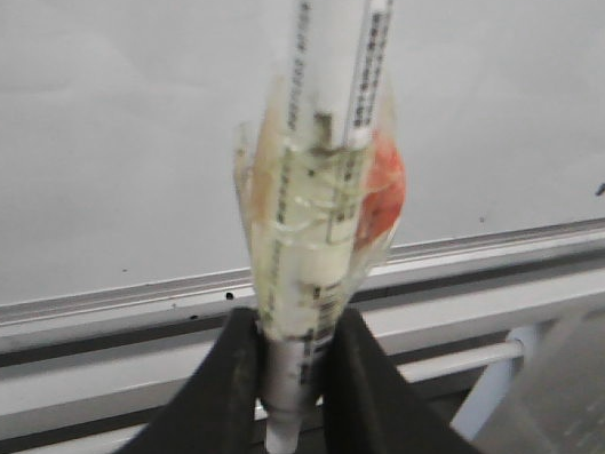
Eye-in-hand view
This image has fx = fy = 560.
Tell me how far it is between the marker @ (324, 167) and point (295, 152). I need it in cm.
roughly 0.5 centimetres

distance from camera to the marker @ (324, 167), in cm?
roughly 8.6 centimetres

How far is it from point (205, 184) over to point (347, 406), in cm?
roughly 10.4 centimetres

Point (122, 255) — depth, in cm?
roughly 18.9 centimetres

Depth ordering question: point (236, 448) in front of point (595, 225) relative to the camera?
yes

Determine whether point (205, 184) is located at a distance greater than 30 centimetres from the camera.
no

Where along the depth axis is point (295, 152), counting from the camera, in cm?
roughly 8.6 centimetres

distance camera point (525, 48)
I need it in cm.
roughly 17.4 centimetres

